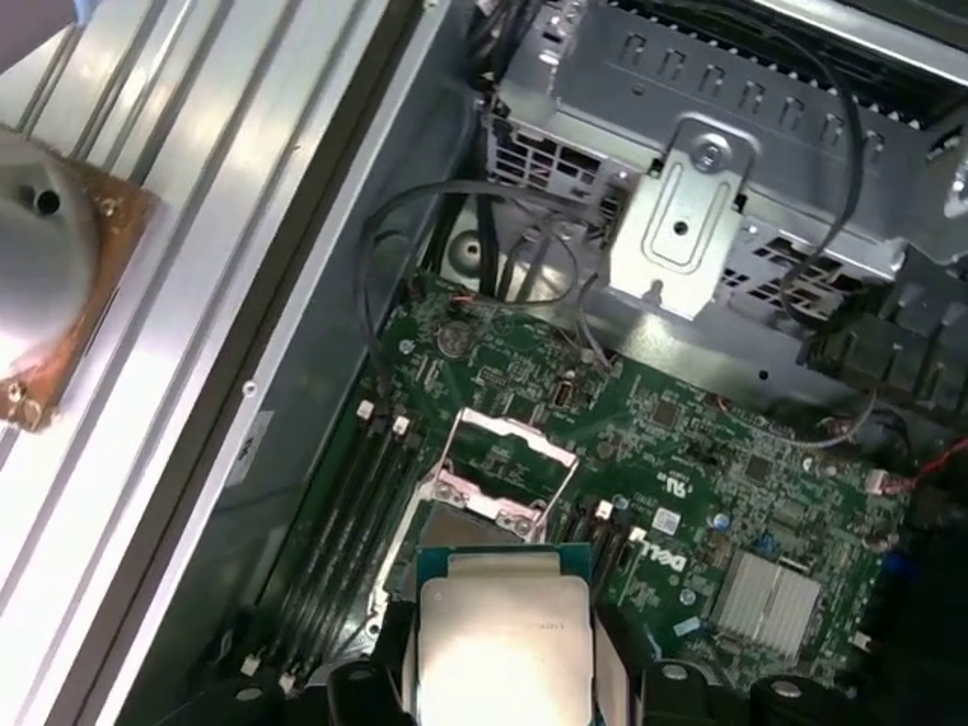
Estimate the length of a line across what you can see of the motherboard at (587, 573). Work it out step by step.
True size ≈ 30.0 cm
Opposite edges: (321, 463), (837, 677)
Size in the image = √((837 - 321)² + (677 - 463)²) = 559 px
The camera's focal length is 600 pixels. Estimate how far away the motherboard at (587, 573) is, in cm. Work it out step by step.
Depth = focal length · true size / size in the image = 600 · 30.0 / 559 = 32.2 cm
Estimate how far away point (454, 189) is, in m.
0.249
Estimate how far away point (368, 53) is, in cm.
19.2
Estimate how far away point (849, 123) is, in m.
0.222
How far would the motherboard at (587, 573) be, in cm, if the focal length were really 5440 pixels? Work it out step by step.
Depth = focal length · true size / size in the image = 5440 · 30.0 / 559 = 291.9 cm
